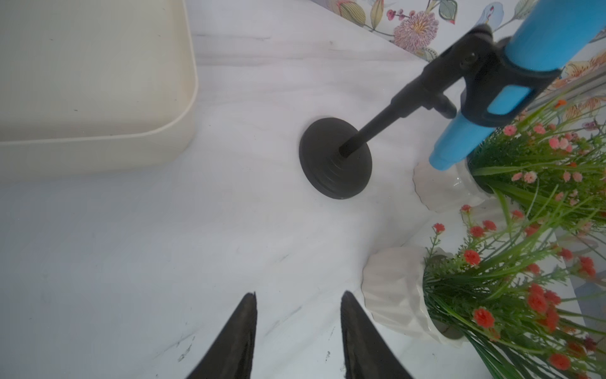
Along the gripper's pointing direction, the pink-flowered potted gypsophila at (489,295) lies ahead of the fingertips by 4.7 cm.
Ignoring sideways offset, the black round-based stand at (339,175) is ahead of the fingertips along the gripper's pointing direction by 19.3 cm.
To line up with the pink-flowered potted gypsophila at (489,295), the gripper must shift right.
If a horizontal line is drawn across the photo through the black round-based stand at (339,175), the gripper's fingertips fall below it.
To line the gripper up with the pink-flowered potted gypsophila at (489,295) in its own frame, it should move 14.5 cm right and 5.6 cm down.
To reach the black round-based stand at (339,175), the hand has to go right.
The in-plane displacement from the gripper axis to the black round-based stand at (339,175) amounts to 5.2 cm right and 2.8 cm down.
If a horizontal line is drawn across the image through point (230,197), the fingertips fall below it.
